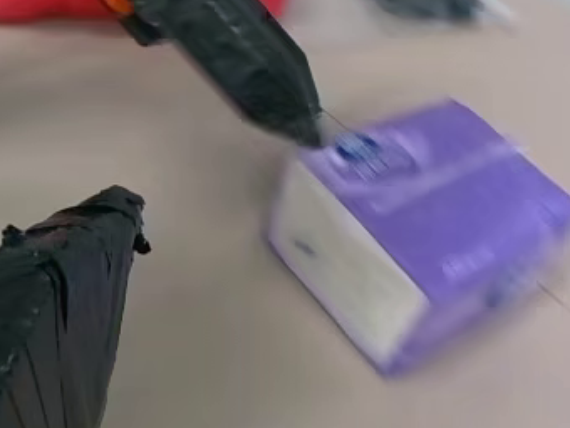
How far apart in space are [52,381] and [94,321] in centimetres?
1.2

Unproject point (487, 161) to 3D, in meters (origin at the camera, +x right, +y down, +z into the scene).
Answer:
(0.089, -0.023, 0.289)

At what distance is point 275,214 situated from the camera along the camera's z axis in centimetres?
29.2

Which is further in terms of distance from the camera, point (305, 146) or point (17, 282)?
point (305, 146)

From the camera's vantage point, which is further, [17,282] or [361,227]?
[361,227]

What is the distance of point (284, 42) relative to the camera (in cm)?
24.6

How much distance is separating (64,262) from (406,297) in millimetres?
181

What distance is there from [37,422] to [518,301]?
28.6cm

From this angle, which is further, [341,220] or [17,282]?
[341,220]

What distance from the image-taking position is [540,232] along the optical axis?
268 millimetres

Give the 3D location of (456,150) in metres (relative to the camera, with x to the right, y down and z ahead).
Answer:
(0.075, -0.028, 0.288)

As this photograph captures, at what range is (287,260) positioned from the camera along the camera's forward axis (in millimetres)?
296

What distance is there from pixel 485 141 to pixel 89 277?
251 millimetres

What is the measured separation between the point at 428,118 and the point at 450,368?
10.9 centimetres

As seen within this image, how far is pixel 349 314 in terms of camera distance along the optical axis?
27.1cm

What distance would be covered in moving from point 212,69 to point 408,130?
0.096m

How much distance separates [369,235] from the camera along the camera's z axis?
242mm

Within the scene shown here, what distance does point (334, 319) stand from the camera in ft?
0.939

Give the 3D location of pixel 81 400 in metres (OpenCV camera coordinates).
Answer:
(-0.023, 0.021, 0.077)

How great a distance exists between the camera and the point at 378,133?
11.05 inches

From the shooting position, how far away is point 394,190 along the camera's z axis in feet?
0.853
